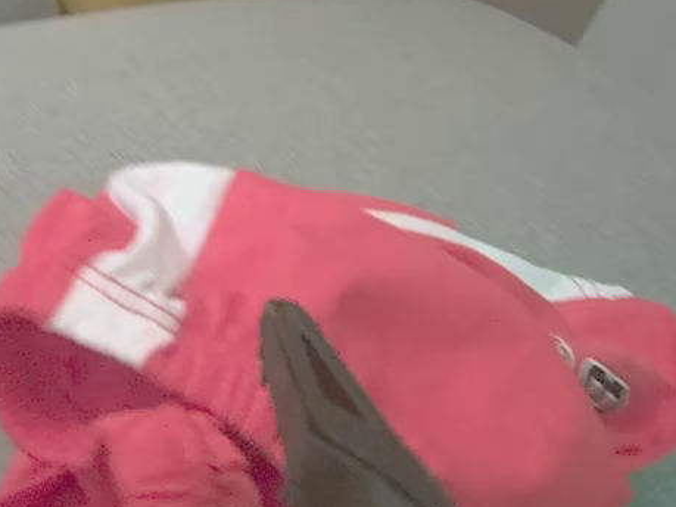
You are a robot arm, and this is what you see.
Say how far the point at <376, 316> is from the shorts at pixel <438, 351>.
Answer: 1.9 cm
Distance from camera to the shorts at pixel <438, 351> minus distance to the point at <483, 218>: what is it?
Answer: -19.3 cm
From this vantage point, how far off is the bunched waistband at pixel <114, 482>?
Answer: 11.9 cm
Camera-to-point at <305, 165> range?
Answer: 35.0 cm
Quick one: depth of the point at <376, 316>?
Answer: 17.3 cm
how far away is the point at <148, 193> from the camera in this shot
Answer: 17.8 cm
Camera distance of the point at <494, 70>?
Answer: 54.7 cm
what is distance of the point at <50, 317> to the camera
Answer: 13.1 cm
